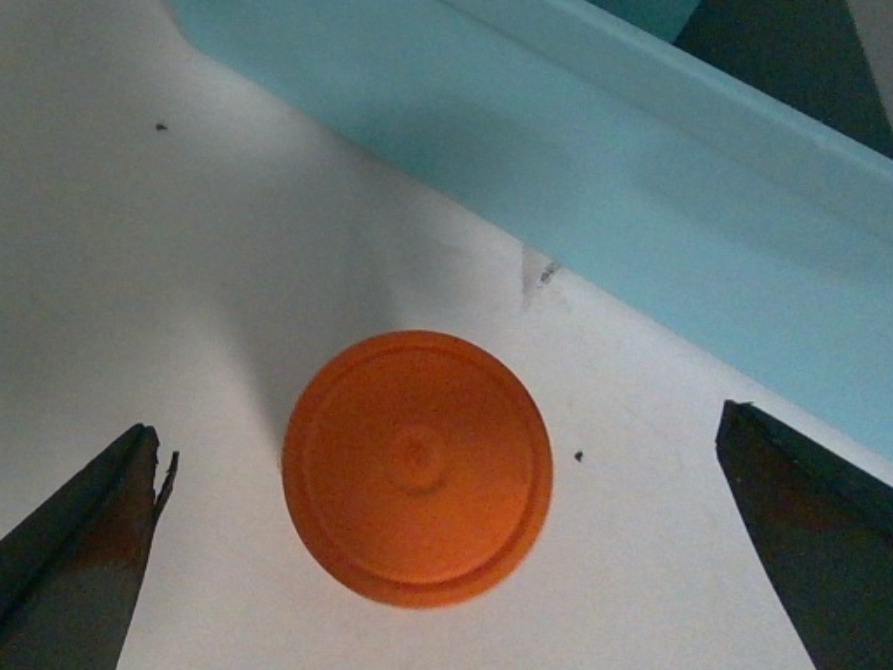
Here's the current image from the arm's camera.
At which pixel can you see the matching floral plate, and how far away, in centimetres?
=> matching floral plate not visible
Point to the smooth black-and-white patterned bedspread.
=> not in this picture
